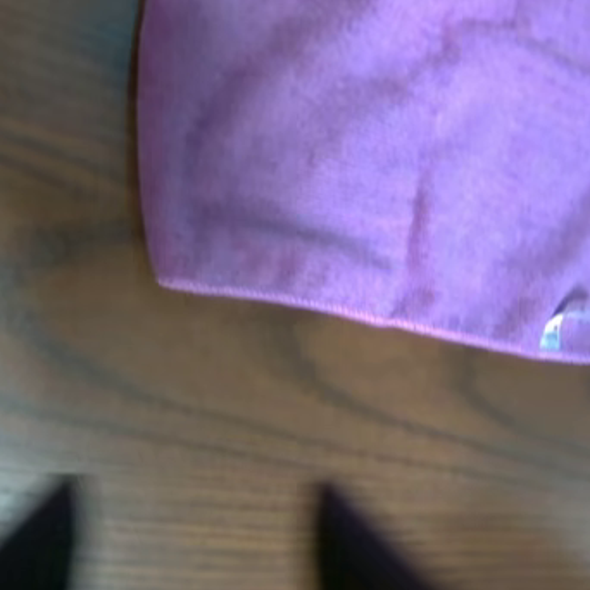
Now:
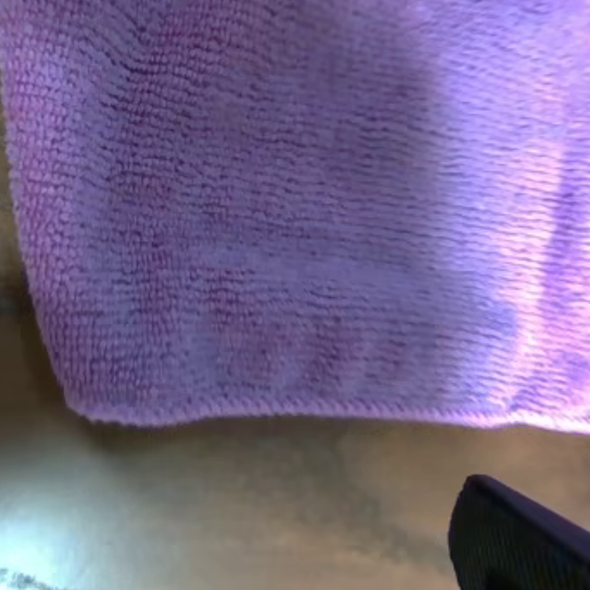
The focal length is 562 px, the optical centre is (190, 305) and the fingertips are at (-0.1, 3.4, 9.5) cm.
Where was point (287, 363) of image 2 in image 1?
[267, 272]
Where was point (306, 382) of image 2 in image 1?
[276, 283]
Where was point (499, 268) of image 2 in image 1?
[383, 237]
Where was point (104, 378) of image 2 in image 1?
[178, 267]
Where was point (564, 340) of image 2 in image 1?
[420, 280]
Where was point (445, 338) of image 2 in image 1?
[351, 269]
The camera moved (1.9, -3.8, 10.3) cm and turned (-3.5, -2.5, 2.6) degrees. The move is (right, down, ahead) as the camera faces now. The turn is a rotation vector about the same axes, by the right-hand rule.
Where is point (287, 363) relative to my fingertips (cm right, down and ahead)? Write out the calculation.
Match in image 1: (267, 272)
Lens distortion: small
With the camera's turn undone = (267, 272) rotated by (3.5, 2.5, -2.6) degrees = (290, 233)
Shift in y = 233 - 363 = -130 px
Pixels from centre = 233 - 305 = -72 px
Depth = (focal length * move down - pixels from centre * move ahead) / shift = (562 * (-3.8) - (-72) * 10.3) / (-130) = (-2135.6 - (-741.6)) / (-130) = -1394 / (-130) = 10.7 cm
Right of the camera = (x - centre x) * depth / focal length = (287 - 190) * 10.7 / 562 = 1.8 cm
Down from the camera = (y - centre y) * depth / focal length = (363 - 305) * 10.7 / 562 = 1.1 cm
From the fingertips = (right, down, depth) - fingertips = (1.8, 1.1, 10.7) - (-0.1, 3.4, 9.5) = (1.9, -2.3, 1.2) cm
If I closed now, would that point be between the fingertips? no
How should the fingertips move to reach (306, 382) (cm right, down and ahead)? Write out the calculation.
Match in image 1: (276, 283)
Lens distortion: small
With the camera's turn undone = (276, 283) rotated by (3.5, 2.5, -2.6) degrees = (300, 244)
Shift in y = 244 - 382 = -138 px
Pixels from centre = 244 - 305 = -61 px
Depth = (focal length * move down - pixels from centre * move ahead) / shift = (562 * (-3.8) - (-61) * 10.3) / (-138) = (-2135.6 - (-628.3)) / (-138) = -1507.3 / (-138) = 10.9 cm
Right of the camera = (x - centre x) * depth / focal length = (306 - 190) * 10.9 / 562 = 2.2 cm
Down from the camera = (y - centre y) * depth / focal length = (382 - 305) * 10.9 / 562 = 1.5 cm
From the fingertips = (right, down, depth) - fingertips = (2.2, 1.5, 10.9) - (-0.1, 3.4, 9.5) = (2.3, -1.9, 1.4) cm
If I closed now, would that point be between the fingertips? no
